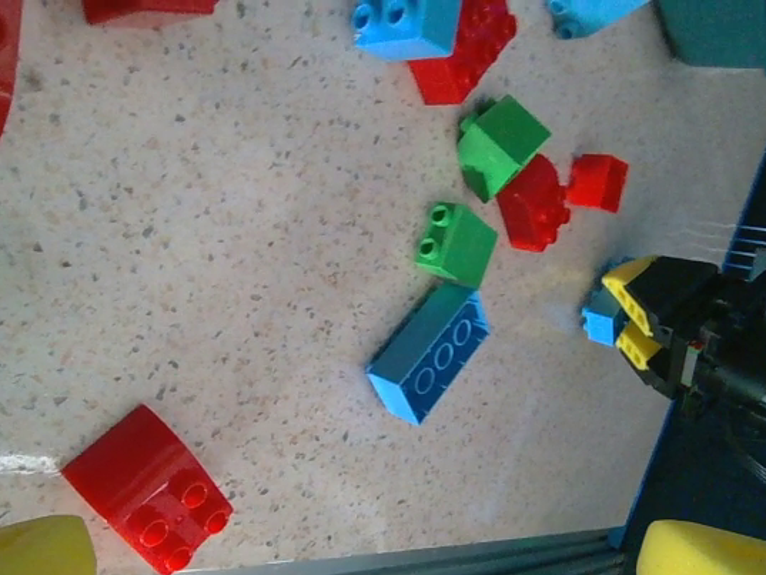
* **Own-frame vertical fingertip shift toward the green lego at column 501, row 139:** up
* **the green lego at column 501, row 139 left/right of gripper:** right
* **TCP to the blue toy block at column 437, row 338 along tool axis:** 15.7 cm
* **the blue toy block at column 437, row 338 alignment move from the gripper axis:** right: 3.2 cm, then down: 4.0 cm
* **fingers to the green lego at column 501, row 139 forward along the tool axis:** 19.7 cm
